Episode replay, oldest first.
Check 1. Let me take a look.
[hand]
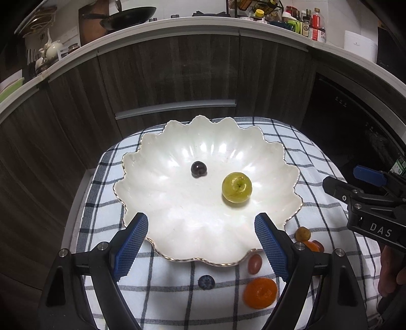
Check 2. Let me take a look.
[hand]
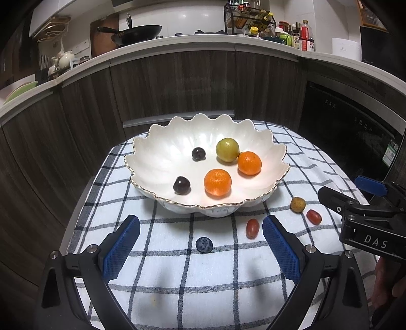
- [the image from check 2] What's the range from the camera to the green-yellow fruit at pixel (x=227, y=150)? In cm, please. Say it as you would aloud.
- Thirty centimetres
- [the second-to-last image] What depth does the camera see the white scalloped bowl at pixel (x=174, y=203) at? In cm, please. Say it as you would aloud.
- Twenty-six centimetres
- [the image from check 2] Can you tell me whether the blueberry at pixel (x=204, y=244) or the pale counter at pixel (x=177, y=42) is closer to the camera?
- The blueberry
